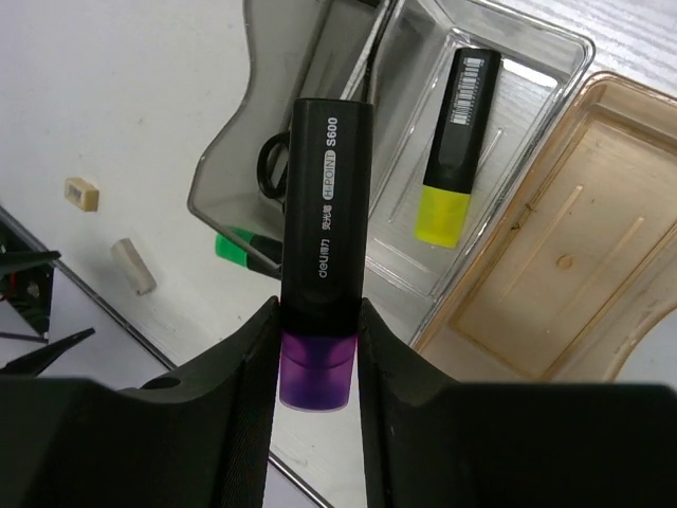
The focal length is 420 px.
Measured side to side, is the purple-ended highlighter larger than 0.4 inches?
yes
I'd like the real length of the purple-ended highlighter, please. Measure in inches. Digits only.
3.9
